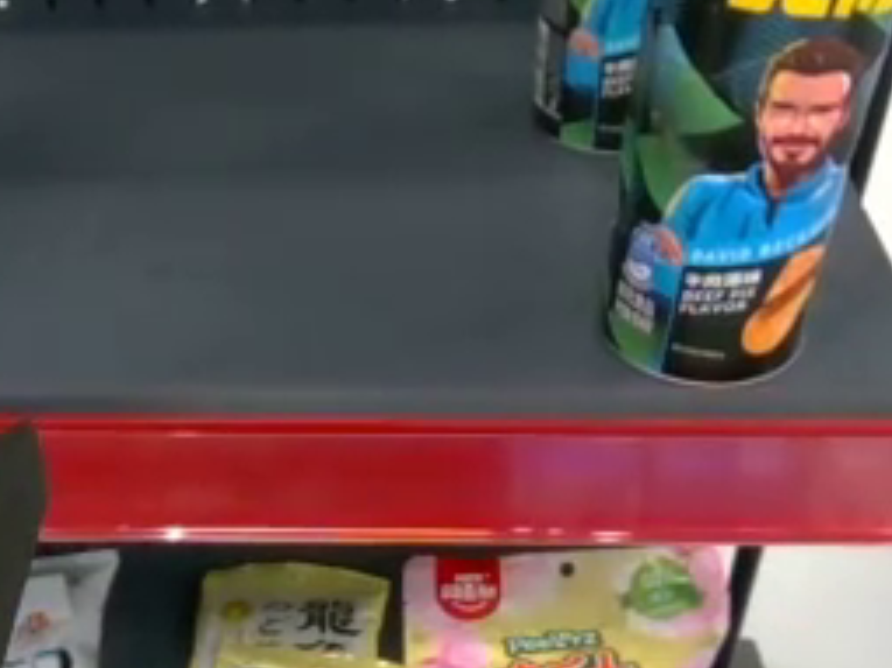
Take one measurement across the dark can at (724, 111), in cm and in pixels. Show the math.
Actual span ≈ 6.0 cm
Edges: (637, 94), (853, 138)
Span in the image = sqrt((853 - 637)^2 + (138 - 94)^2) = 220 px
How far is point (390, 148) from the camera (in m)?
0.475
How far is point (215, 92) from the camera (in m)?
0.512
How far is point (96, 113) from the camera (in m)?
0.500
